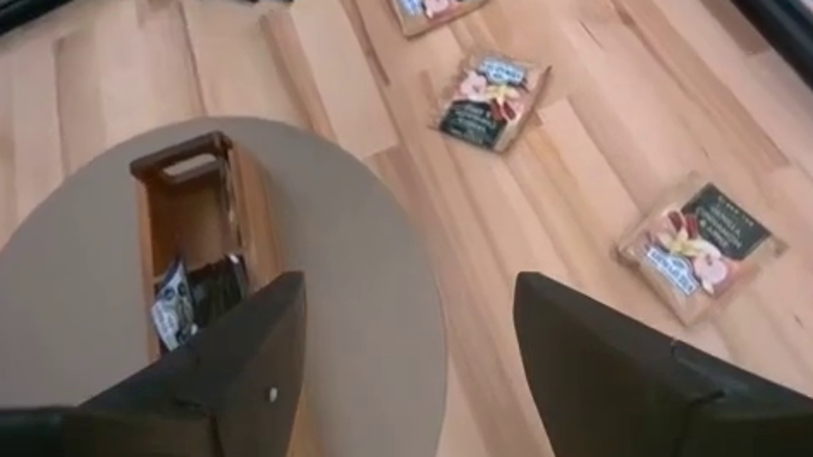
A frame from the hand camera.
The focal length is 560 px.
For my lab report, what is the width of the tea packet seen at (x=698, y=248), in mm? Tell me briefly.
The tea packet seen at (x=698, y=248) has a width of 73 millimetres.
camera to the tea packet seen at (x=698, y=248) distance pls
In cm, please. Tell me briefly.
The z-distance from the camera to the tea packet seen at (x=698, y=248) is 32.5 centimetres.
